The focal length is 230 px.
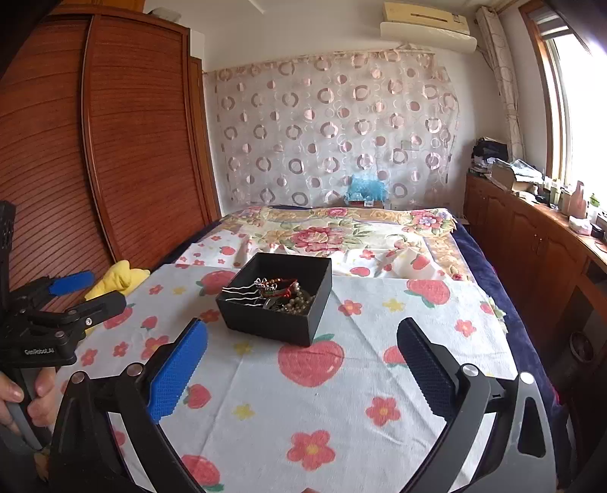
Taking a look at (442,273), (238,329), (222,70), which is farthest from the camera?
(222,70)

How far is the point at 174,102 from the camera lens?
946 millimetres

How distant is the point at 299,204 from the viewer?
7.322 ft

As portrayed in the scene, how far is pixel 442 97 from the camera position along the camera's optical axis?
1396 millimetres

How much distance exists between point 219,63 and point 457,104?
2273 mm

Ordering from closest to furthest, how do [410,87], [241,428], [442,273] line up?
1. [241,428]
2. [442,273]
3. [410,87]

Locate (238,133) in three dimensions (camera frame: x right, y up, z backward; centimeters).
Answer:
(-62.3, 118.7, -198.9)

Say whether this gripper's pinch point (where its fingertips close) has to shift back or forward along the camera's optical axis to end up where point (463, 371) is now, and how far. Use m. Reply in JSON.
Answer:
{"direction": "back", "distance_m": 0.072}

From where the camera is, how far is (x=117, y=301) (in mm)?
132

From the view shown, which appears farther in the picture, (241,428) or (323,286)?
(323,286)

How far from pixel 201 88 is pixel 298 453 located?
8.470ft

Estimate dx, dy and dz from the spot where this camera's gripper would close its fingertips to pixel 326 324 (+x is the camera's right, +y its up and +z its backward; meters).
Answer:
(0.031, -0.058, -0.182)

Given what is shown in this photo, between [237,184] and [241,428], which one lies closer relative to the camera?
[241,428]

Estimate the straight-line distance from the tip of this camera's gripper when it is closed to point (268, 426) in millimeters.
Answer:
152

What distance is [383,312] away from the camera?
31.5 centimetres

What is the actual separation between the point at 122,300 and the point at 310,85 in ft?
7.076

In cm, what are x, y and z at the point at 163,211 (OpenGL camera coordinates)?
(-71.8, 23.0, -104.1)

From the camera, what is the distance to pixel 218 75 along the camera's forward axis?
5.573 ft

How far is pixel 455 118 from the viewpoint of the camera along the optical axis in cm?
145.2

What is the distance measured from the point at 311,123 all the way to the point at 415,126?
0.915 m

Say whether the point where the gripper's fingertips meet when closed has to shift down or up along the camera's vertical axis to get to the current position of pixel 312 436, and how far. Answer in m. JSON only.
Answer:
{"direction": "down", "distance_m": 0.137}

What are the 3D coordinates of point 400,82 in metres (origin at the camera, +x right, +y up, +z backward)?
(0.833, 1.469, -1.448)

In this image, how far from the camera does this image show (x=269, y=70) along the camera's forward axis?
1.631 meters

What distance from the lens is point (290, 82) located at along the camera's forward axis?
166.2cm

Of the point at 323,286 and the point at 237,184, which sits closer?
the point at 323,286

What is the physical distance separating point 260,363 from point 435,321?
0.795 feet

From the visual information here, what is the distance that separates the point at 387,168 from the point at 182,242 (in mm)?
1743
